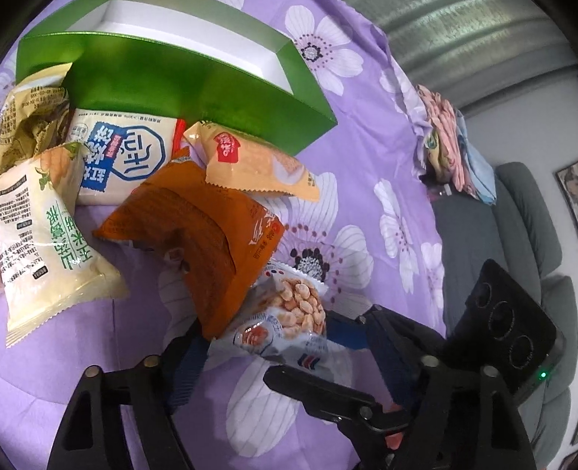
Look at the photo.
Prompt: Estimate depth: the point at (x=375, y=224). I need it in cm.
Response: That's 33.7 cm.

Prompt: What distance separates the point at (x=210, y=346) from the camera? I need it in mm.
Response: I'd estimate 99 mm.

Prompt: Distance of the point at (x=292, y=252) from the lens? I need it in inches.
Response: The camera is 7.5 in from the point at (x=292, y=252).

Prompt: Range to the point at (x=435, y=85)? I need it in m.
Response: Roughly 0.864 m from the viewpoint.

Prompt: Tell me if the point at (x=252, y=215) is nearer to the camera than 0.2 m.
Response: Yes.

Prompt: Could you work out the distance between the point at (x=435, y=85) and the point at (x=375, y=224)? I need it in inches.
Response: Roughly 45.4 in in a straight line.

